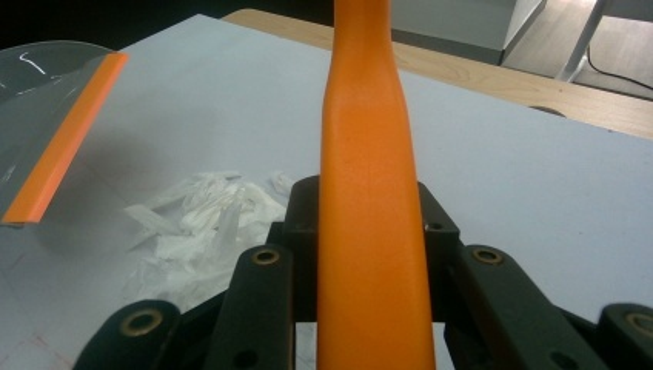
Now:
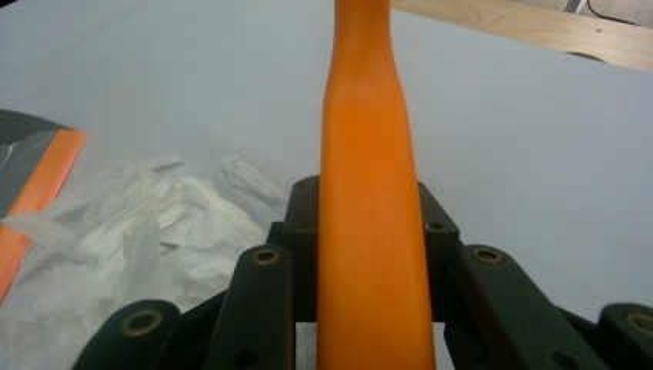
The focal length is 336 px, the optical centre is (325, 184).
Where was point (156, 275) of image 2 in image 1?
[234, 239]
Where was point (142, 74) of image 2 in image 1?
[208, 113]
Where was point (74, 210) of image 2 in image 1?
[166, 204]
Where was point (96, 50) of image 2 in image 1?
[172, 94]
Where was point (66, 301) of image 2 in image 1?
[175, 254]
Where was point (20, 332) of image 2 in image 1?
[148, 270]
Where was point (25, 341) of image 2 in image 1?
[150, 276]
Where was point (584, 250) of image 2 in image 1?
[525, 243]
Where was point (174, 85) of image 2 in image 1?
[232, 121]
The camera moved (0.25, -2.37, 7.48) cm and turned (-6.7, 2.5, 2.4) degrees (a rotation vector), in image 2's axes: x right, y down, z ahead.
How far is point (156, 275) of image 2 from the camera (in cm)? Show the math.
Same point in image 1: (234, 239)
Lens distortion: small
Without the rotation = (234, 239) rotated by (6.7, -2.5, -2.4) degrees = (221, 204)
Shift in y = 204 − 275 = -71 px
Pixels from centre = 204 − 184 = 20 px
Depth = (focal length × move down − pixels from centre × move ahead) / shift = (336 × (-2.37) − 20 × 7.48) / (-71) = (-796.32 − 149.6) / (-71) = -945.92 / (-71) = 13.3 cm
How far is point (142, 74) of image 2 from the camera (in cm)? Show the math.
Same point in image 1: (208, 113)
Lens distortion: small
Without the rotation = (208, 113) rotated by (6.7, -2.5, -2.4) degrees = (183, 75)
Shift in x = 183 − 142 = 41 px
Pixels from centre = 183 − 325 = -142 px
Depth = (focal length × move right − pixels from centre × move ahead) / shift = (336 × 0.25 − (-142) × 7.48) / 41 = (84 − (-1062.16)) / 41 = 1146.16 / 41 = 28.0 cm
